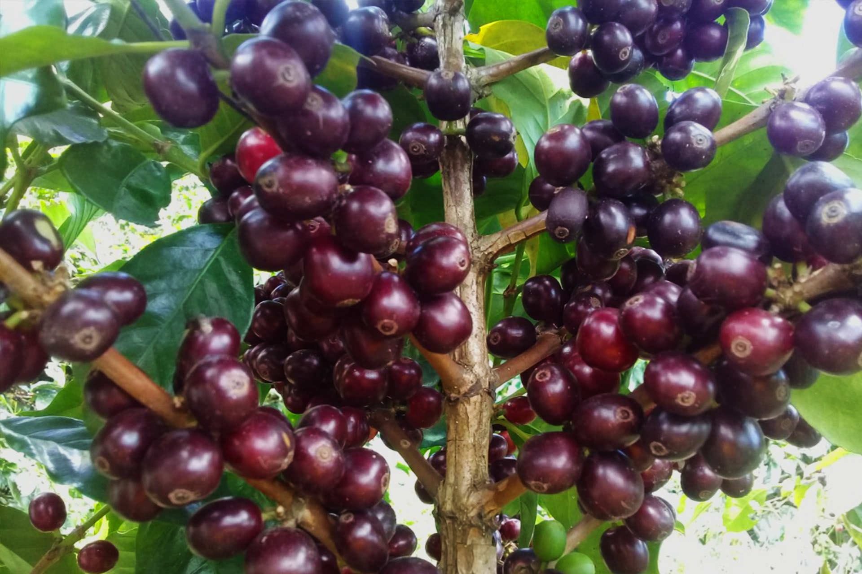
(1) Give an estimate of the distance between the green leaf near x=184, y=293 and the coffee cherry near x=728, y=278. No need to be exact. Reply in plain English.
Solution: Straight-line distance, the green leaf near x=184, y=293 to the coffee cherry near x=728, y=278: 13 cm.
(2) Is the green leaf near x=184, y=293 small enough across to fit a 8 cm opening? True or false?
Solution: true
(3) From this vantage point, how far off is the green leaf near x=184, y=293? No need to be exact. Use a full sentence.
Solution: The range from the camera to the green leaf near x=184, y=293 is 23 cm.
(4) What's the coffee cherry near x=728, y=278's width? No need to be exact. Use a full sentence.
Solution: Width-wise, the coffee cherry near x=728, y=278 comes in at 1 cm.
(5) What's the distance from my viewpoint to the coffee cherry near x=728, y=278? No need to be exact. Use a full sentence.
Solution: From the viewpoint of this photo, the coffee cherry near x=728, y=278 is 18 cm away.
